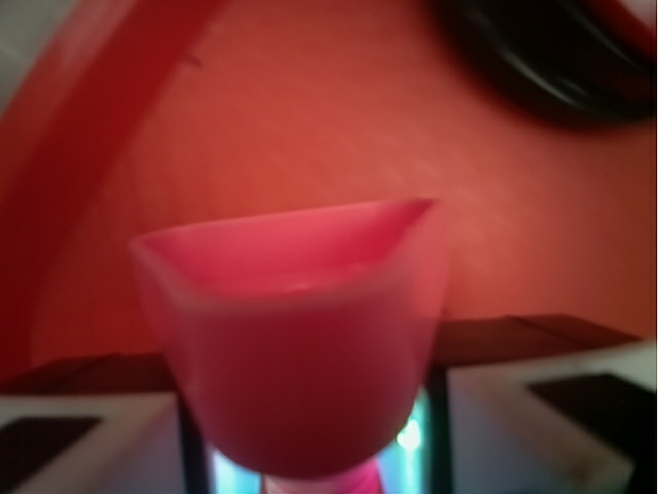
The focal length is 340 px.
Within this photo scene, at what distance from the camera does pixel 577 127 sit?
0.081 meters

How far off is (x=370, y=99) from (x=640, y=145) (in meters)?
0.076

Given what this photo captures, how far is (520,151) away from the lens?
0.081 m

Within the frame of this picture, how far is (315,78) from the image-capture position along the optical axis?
78mm

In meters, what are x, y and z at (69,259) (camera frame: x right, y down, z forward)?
(-0.058, 0.002, 0.078)

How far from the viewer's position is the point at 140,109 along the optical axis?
0.075 metres

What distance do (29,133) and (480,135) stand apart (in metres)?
0.098

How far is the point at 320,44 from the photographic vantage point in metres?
0.077

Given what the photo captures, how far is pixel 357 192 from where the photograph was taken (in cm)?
8.0

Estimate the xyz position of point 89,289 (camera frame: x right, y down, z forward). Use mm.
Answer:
(-53, 9, 78)

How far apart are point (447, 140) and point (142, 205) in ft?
0.242

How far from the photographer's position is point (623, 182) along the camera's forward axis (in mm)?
83

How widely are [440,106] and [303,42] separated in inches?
1.40

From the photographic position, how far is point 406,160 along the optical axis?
3.15 inches

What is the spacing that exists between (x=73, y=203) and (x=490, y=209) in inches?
3.87

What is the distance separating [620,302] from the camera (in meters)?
0.084

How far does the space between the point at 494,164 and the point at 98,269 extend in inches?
3.87

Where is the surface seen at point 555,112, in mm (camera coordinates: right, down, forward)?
(61, -35, 80)
